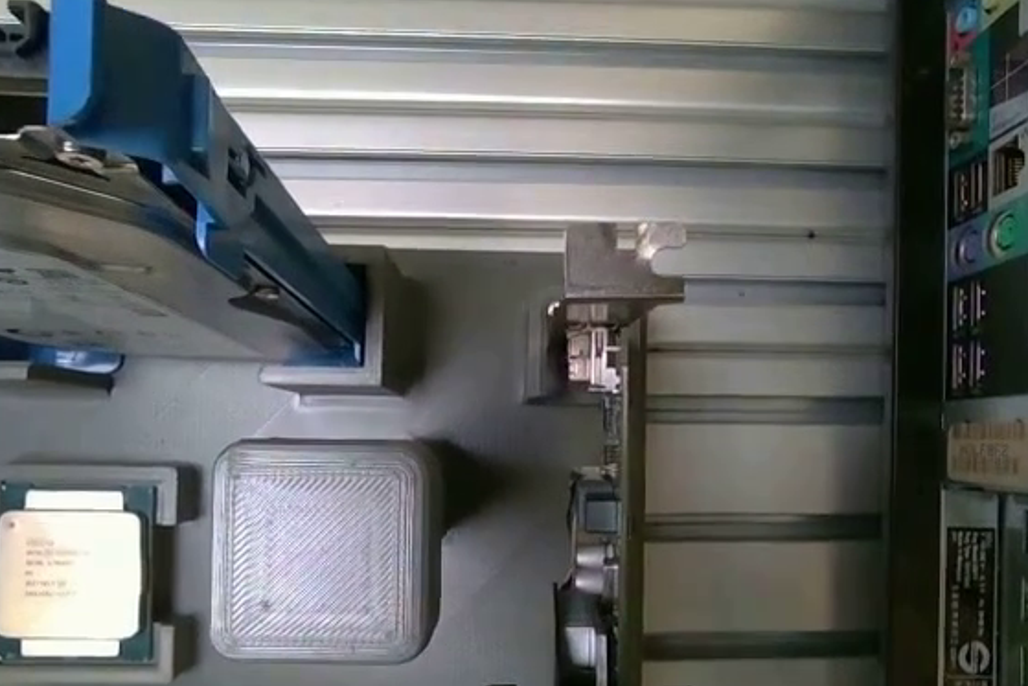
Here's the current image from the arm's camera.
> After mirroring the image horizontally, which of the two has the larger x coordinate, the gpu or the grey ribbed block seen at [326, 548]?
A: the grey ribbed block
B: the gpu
A
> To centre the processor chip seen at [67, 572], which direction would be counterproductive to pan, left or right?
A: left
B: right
B
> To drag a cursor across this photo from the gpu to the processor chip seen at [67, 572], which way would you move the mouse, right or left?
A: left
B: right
A
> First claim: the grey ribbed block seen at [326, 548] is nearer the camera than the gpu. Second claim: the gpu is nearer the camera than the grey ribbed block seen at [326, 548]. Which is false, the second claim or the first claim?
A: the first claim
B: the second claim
B
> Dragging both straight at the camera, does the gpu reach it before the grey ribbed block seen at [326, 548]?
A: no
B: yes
A
